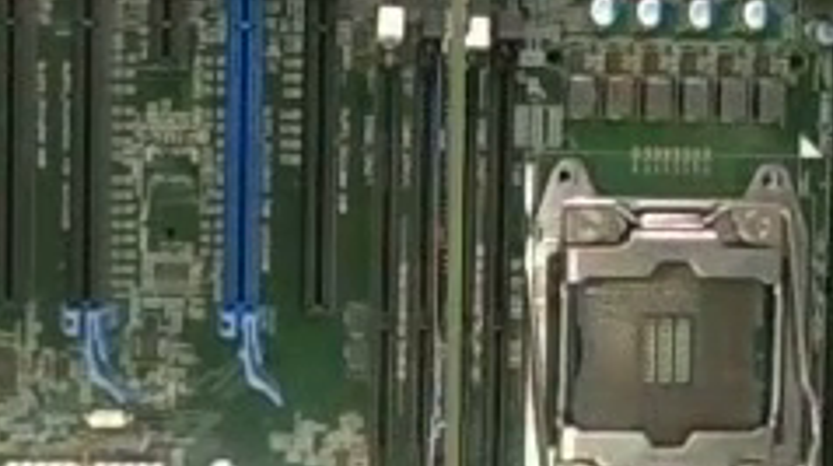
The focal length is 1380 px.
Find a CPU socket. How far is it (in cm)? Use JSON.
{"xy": [666, 348], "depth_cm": 37.5}
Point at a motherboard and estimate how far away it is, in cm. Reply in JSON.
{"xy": [327, 194], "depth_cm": 36.4}
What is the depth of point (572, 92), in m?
0.369
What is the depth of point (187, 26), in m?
0.368
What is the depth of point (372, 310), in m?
0.374
